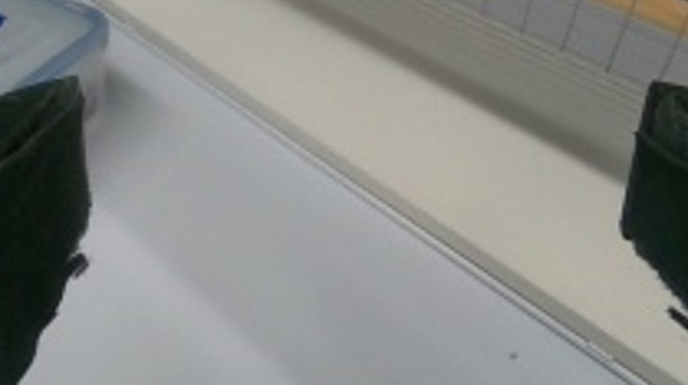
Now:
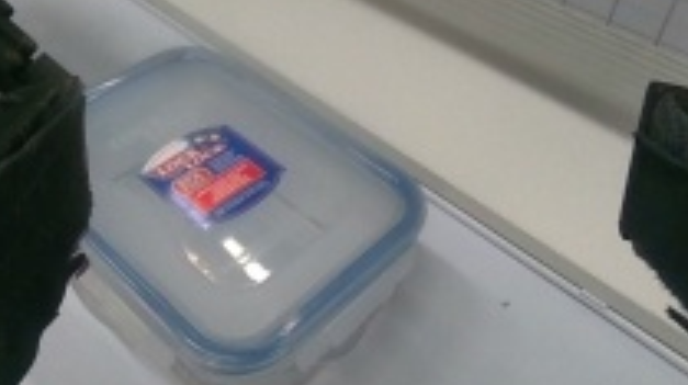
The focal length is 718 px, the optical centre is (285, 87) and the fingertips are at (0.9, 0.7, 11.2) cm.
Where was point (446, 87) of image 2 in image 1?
[450, 134]
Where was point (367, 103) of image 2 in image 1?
[371, 149]
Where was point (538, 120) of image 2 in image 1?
[541, 168]
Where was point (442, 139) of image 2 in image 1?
[448, 188]
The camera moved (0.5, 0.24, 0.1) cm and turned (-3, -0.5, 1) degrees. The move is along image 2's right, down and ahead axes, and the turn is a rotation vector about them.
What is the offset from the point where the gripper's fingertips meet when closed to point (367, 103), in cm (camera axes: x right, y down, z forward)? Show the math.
Match in image 1: (371, 149)
Lens distortion: small
Without the rotation = (371, 149) rotated by (3, 0.5, -1) degrees = (378, 110)
Disparity in x = 378 - 367 = 11 px
Pixels from centre = 378 - 285 = 93 px
Depth = (focal length * move right - pixels from centre * move ahead) / disparity = (718 * 0.5 - 93 * 0.1) / 11 = (359 - 9.3) / 11 = 349.7 / 11 = 31.8 cm
Right of the camera = (x - centre x) * depth / focal length = (367 - 285) * 31.8 / 718 = 3.6 cm
Down from the camera = (y - centre y) * depth / focal length = (103 - 87) * 31.8 / 718 = 0.7 cm
Offset = (right, down, depth) - fingertips = (3.6, 0.7, 31.8) - (0.9, 0.7, 11.2) = (2.7, 0.0, 20.6) cm
Is that point where the fingertips would close? no
